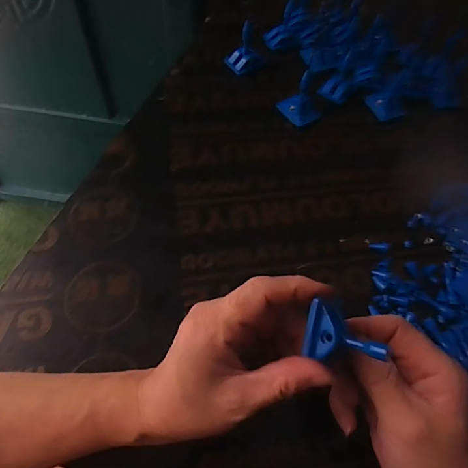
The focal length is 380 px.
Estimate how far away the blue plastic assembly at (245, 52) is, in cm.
47.7
